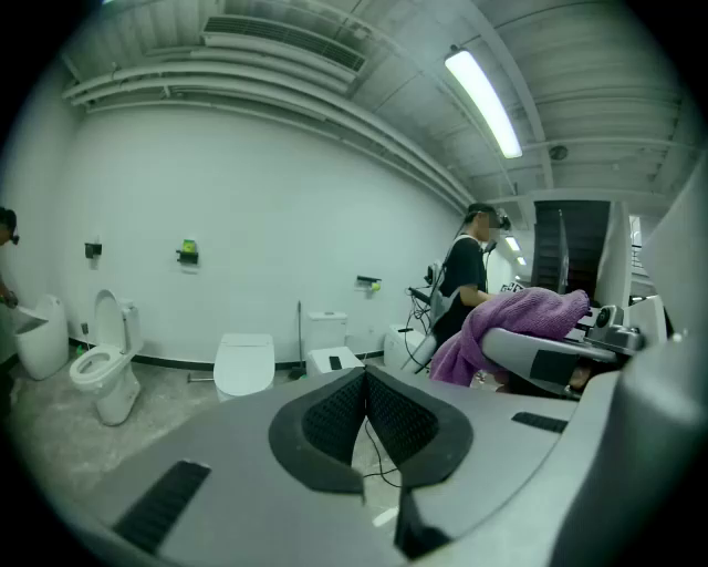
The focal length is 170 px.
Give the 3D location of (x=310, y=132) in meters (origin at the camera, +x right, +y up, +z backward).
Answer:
(-0.502, 1.518, -1.326)

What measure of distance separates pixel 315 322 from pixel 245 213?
1.123 meters

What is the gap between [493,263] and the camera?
3.567 meters

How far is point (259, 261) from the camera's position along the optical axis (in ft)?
4.404

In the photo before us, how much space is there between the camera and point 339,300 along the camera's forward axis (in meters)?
1.784

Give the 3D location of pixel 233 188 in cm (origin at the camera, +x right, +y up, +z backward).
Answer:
(-107.6, 79.7, -112.4)

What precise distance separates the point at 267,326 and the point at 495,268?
16.236 feet

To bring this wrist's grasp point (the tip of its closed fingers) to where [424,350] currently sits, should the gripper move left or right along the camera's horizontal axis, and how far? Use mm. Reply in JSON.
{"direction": "right", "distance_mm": 419}

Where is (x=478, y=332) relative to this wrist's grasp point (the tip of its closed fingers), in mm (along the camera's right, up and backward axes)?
(88, 12, -6)

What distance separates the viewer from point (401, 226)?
2059mm

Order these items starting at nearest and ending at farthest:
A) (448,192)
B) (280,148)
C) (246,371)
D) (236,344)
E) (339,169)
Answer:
1. (246,371)
2. (236,344)
3. (280,148)
4. (339,169)
5. (448,192)

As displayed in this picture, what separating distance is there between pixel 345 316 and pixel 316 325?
10.91 inches

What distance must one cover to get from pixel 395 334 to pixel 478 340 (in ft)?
6.136

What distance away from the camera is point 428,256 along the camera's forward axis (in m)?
2.409

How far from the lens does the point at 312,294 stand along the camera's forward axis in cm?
163.1

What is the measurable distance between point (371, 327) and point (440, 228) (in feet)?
6.191

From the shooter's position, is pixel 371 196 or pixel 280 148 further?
pixel 371 196

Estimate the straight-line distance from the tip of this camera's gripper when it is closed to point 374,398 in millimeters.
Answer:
26

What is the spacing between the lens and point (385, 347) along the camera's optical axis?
200.7 centimetres

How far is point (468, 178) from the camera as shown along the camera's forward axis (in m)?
2.020

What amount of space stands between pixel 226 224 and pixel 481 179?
321.0 centimetres

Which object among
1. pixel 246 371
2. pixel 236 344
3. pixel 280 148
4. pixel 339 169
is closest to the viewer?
pixel 246 371

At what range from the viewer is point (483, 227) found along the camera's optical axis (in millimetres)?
919

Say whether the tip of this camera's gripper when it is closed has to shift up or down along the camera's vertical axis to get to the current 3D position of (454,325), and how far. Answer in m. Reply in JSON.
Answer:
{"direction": "down", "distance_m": 0.215}

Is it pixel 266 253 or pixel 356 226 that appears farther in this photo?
pixel 356 226

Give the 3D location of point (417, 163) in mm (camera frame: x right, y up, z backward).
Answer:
(657, 1353, -1621)
